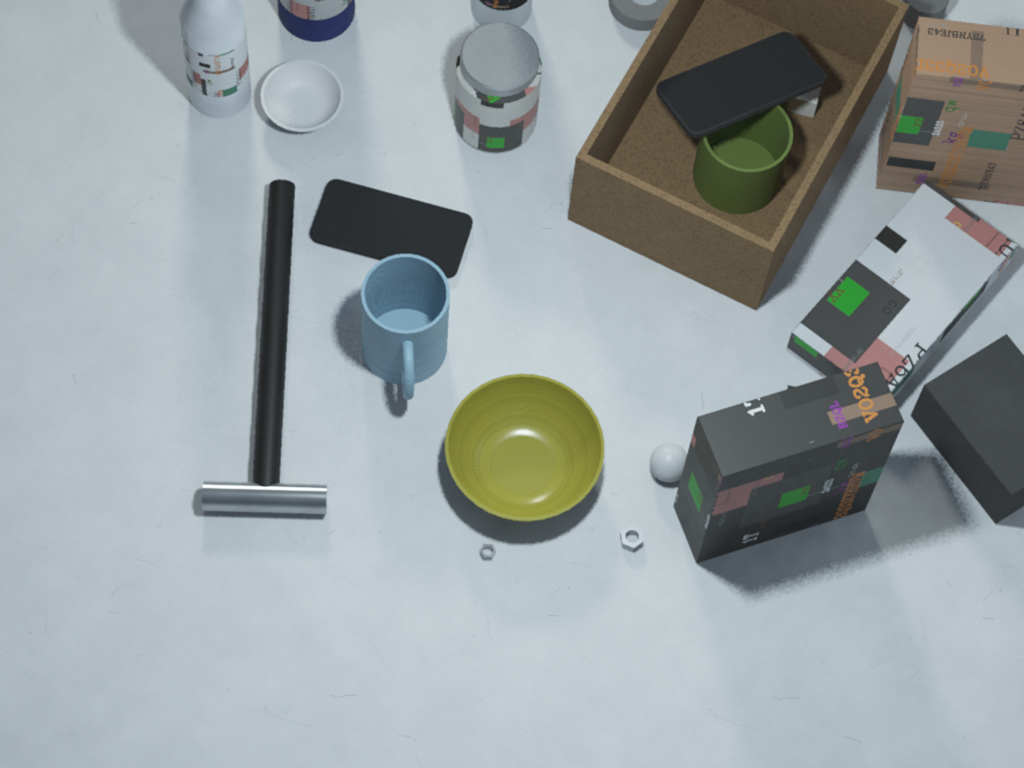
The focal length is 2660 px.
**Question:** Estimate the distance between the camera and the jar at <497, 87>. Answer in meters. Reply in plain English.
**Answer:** Relative to the camera, the jar at <497, 87> sits at a depth of 2.45 m.

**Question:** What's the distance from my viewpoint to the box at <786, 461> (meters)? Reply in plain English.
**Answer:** In camera coordinates, the box at <786, 461> has a depth of 2.23 m.

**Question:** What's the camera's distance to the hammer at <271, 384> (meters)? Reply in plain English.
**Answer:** Looking through the camera, the hammer at <271, 384> is about 2.42 m away.

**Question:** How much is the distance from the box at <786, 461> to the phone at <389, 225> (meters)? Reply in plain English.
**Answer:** The phone at <389, 225> lies at a distance from the box at <786, 461> of about 0.50 m.

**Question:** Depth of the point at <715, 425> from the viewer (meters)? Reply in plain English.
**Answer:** In this image, the depth of the point at <715, 425> is roughly 2.23 m.

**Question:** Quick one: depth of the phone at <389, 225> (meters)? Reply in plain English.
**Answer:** The range from the camera to the phone at <389, 225> is 2.51 m.

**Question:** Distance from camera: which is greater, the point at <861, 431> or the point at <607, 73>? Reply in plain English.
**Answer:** Of the point at <861, 431> and the point at <607, 73>, the camera is farther from the point at <607, 73>.

